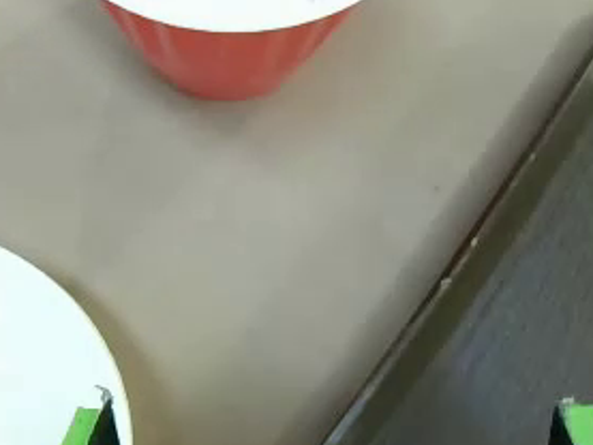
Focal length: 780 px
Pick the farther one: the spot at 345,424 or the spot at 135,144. spot at 135,144
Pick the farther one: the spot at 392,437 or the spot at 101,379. spot at 392,437
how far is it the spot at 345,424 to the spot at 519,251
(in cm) 8.7
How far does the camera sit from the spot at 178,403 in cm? 24.1
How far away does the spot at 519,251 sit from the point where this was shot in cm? 25.5
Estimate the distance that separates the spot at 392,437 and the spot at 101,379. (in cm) 9.8
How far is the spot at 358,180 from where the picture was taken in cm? 25.6
